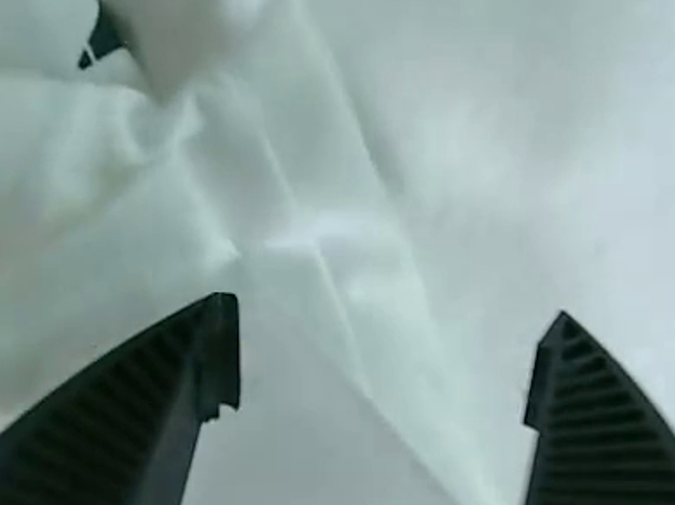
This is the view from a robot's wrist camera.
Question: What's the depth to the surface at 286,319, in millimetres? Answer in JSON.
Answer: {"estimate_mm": 144}

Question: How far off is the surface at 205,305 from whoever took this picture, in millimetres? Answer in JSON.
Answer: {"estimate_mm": 126}

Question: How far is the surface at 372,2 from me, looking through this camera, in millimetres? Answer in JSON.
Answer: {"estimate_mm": 129}

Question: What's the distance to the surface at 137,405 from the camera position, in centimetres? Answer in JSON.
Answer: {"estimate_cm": 10.2}

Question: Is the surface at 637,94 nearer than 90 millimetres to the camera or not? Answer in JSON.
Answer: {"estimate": false}

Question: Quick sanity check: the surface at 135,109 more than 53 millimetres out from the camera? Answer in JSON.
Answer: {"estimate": true}

